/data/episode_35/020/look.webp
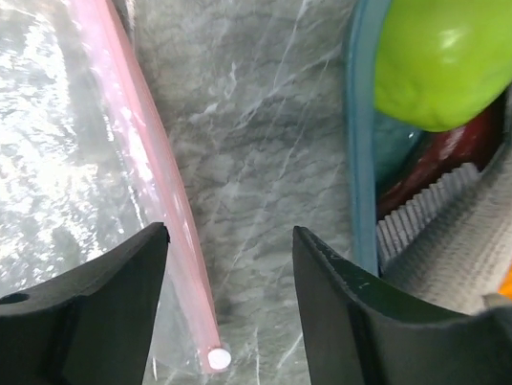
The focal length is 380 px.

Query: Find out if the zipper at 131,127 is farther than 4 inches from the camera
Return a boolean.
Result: True
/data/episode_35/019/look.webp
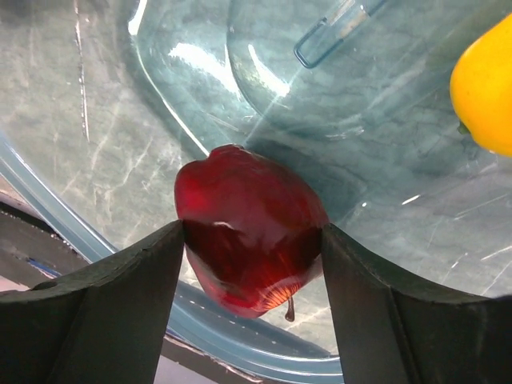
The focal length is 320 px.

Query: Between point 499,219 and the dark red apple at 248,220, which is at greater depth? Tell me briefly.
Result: Looks like point 499,219.
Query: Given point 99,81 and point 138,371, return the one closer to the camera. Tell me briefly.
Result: That would be point 138,371.
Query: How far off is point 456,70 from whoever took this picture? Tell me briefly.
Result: It's about 4.7 inches away.
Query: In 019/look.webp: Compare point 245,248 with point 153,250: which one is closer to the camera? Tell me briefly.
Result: Point 153,250, by the look of it.
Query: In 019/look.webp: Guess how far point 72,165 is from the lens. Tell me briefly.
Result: Close to 10.1 inches.
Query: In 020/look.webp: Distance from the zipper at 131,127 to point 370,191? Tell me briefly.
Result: Somewhere around 5.2 inches.
